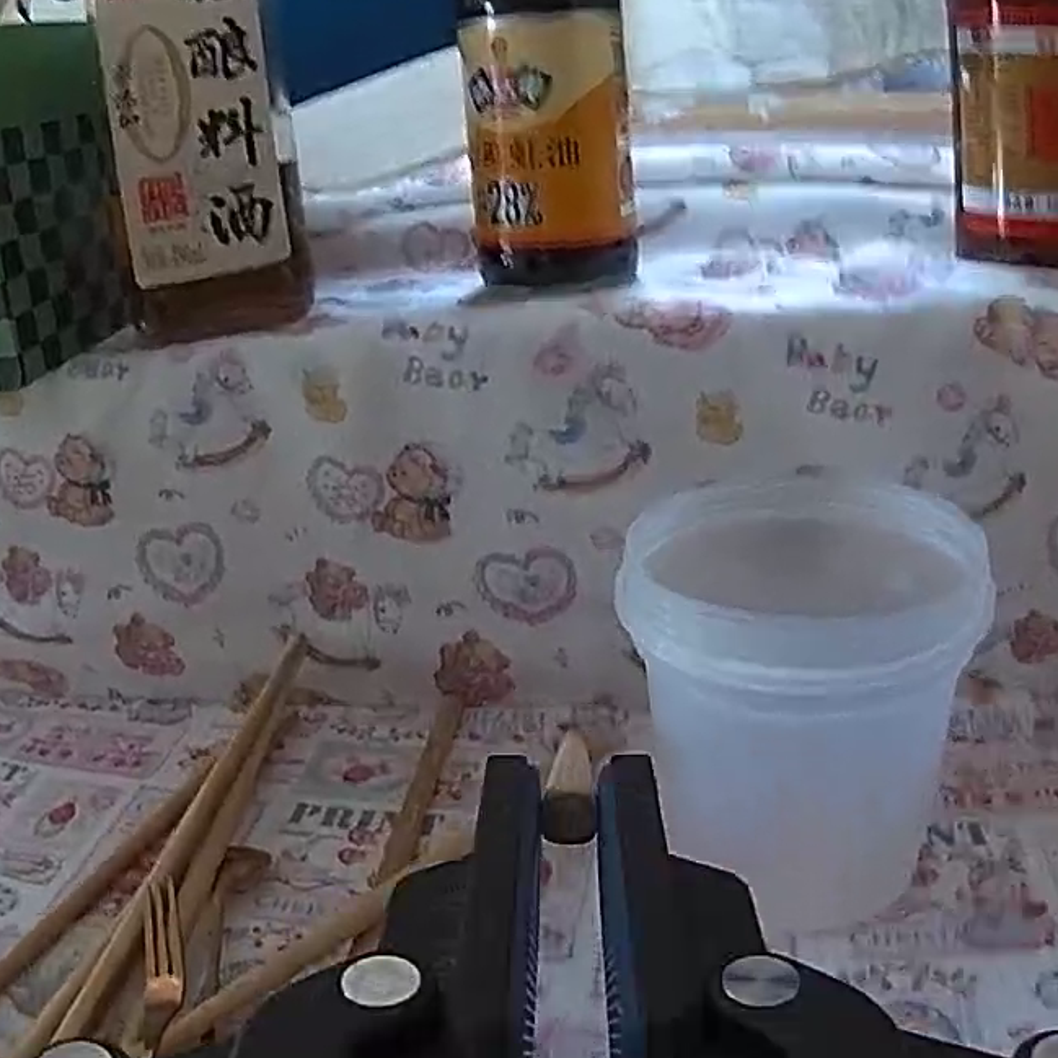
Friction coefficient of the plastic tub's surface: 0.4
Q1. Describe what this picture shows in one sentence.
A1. A black gripper is in front of a translucent plastic tub and some wooden utensils on a patterned cloth, with bottles standing behind them.

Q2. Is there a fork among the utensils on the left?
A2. Yes, there is a fork among them.

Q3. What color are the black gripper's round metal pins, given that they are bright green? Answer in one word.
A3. Silver

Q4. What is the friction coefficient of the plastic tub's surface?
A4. The friction coefficient of the plastic tub's surface is 0.4.

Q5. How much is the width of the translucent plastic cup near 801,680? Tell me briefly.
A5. 8.0 cm, roughly.

